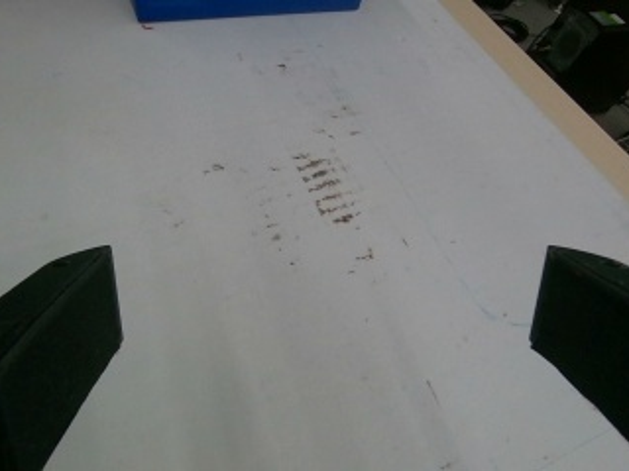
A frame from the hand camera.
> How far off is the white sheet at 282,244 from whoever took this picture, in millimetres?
The white sheet at 282,244 sits about 296 millimetres away.
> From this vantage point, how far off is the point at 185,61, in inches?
14.9 inches, roughly.
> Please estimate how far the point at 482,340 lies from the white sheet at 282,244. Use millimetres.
Somewhere around 148 millimetres.
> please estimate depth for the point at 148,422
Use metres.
Its depth is about 0.219 metres.
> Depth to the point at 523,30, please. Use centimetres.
I'd say 184.8 centimetres.
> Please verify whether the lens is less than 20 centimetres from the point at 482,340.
No
